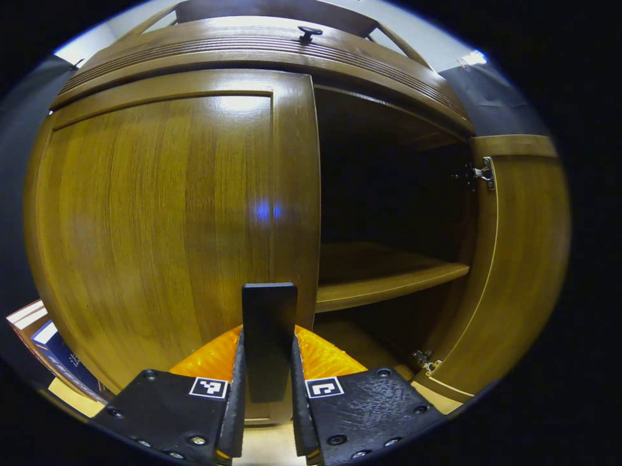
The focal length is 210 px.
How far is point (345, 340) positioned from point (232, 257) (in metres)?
0.449

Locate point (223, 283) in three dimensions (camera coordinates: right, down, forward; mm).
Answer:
(-56, 38, 124)

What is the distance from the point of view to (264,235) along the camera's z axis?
0.428 ft

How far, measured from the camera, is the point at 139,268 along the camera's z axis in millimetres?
104

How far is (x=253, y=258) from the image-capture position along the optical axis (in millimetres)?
129

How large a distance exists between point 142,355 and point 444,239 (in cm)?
43.4

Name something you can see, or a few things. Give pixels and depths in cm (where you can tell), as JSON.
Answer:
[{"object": "shelf", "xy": [383, 285], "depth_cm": 19.1}, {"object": "cabinet", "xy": [260, 48]}]

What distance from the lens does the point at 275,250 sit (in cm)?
12.9

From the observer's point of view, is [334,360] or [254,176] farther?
[254,176]

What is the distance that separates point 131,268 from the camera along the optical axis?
101 millimetres

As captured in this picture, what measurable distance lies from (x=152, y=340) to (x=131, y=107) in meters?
0.214

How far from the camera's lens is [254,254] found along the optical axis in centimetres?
12.9

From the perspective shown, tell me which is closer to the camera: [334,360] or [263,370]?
[334,360]

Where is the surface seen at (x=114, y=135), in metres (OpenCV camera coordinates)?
(-0.132, -0.082, 0.079)

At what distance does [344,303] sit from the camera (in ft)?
0.527

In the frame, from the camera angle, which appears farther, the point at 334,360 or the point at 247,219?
the point at 247,219

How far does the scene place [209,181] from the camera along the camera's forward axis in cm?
11.4

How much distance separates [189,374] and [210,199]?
0.374ft
